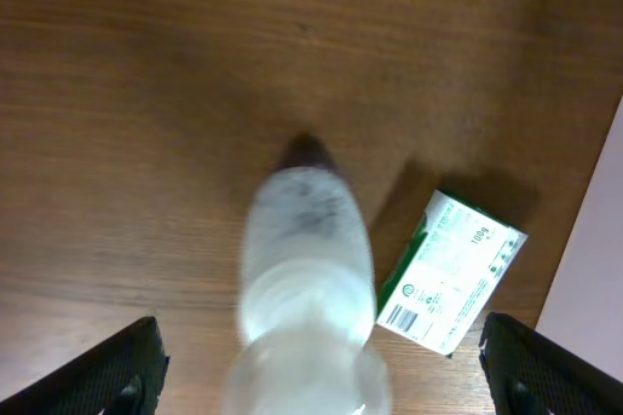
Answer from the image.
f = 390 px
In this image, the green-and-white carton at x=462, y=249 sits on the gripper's right.
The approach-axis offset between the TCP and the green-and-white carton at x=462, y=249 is 11.6 cm.
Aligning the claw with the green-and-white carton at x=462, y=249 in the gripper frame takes 7.6 cm right and 5.1 cm down.
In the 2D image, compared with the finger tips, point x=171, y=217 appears higher.
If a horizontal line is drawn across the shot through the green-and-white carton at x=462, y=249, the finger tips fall below it.
